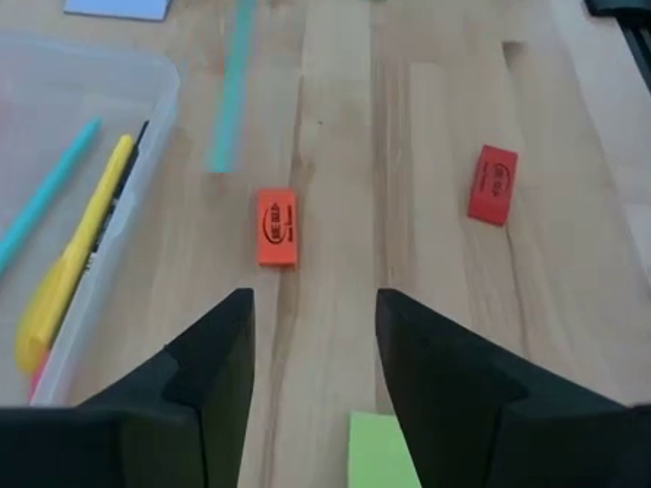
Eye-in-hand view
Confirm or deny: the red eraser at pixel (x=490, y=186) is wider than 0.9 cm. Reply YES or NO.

YES.

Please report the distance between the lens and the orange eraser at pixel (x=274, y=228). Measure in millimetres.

About 243 mm.

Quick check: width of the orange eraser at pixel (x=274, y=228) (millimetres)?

About 19 mm.

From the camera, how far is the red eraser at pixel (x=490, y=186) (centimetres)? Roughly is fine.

About 26 cm.

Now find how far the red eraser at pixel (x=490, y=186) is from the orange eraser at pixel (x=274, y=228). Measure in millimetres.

About 122 mm.

